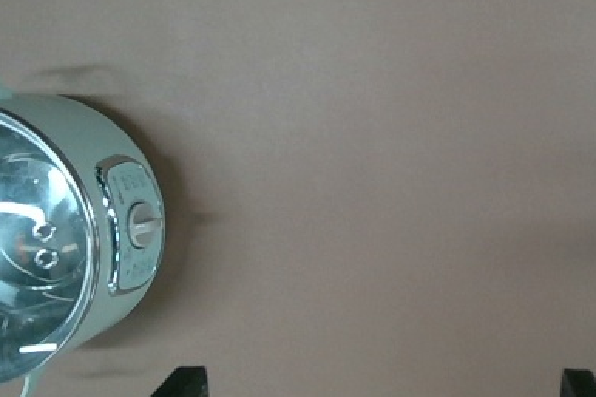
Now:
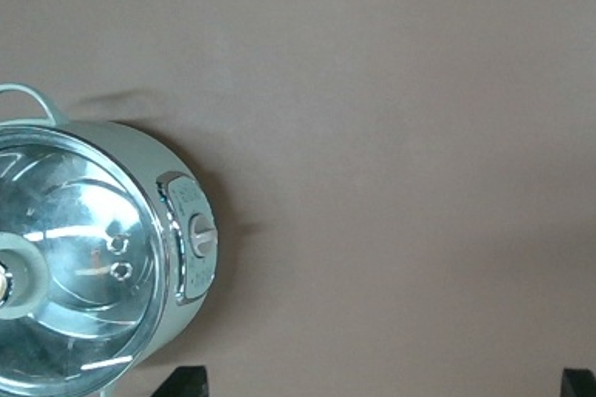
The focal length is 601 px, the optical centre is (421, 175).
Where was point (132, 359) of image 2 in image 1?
[56, 346]
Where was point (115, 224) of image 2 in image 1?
[64, 203]
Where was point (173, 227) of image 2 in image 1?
[109, 215]
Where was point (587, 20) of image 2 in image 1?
[574, 29]
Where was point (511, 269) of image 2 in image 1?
[471, 285]
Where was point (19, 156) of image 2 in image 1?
out of view
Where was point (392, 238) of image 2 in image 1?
[349, 242]
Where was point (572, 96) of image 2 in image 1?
[550, 109]
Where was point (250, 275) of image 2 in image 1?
[200, 266]
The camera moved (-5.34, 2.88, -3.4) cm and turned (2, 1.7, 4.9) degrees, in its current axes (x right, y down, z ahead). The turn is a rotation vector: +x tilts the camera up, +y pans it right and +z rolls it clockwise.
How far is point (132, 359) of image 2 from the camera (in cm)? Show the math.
Same point in image 1: (56, 346)
Lens distortion: small
Corrected for the turn = (56, 346) rotated by (-2, -1.7, -4.9) degrees = (44, 405)
Shift in x = 44 - 132 = -88 px
Pixels from centre = 44 - 421 = -377 px
Depth = (focal length * move right - pixels from centre * move ahead) / shift = (601 * (-5.34) - (-377) * (-3.4)) / (-88) = (-3209.34 - 1281.8) / (-88) = -4491.14 / (-88) = 51.0 cm
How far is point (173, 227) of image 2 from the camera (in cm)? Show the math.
Same point in image 1: (109, 215)
Lens distortion: small
Corrected for the turn = (109, 215) rotated by (-2, -1.7, -4.9) degrees = (90, 265)
Shift in x = 90 - 173 = -83 px
Pixels from centre = 90 - 421 = -331 px
Depth = (focal length * move right - pixels from centre * move ahead) / shift = (601 * (-5.34) - (-331) * (-3.4)) / (-83) = (-3209.34 - 1125.4) / (-83) = -4334.74 / (-83) = 52.2 cm
